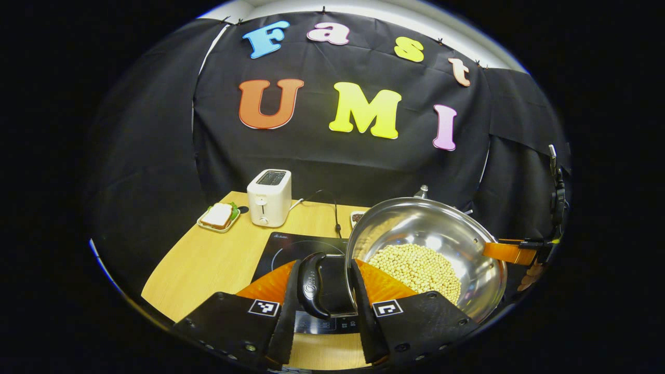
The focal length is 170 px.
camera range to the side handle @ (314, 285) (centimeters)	10.3
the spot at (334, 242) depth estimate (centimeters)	44.3
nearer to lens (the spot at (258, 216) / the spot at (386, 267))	spot at (386, 267)
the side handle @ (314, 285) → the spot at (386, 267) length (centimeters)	13.3
